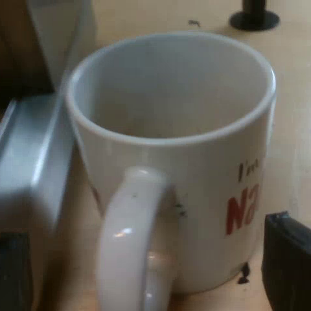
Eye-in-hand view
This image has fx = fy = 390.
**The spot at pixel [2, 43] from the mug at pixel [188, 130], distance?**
11.6 centimetres

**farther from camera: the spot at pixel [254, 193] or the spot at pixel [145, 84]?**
the spot at pixel [145, 84]

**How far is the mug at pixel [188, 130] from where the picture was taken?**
21.3 centimetres

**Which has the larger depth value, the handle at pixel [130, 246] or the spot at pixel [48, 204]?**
the spot at pixel [48, 204]

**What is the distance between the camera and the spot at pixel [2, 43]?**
22.5 centimetres

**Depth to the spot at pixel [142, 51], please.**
19.4 centimetres

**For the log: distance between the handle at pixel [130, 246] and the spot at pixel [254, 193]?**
7.0 centimetres

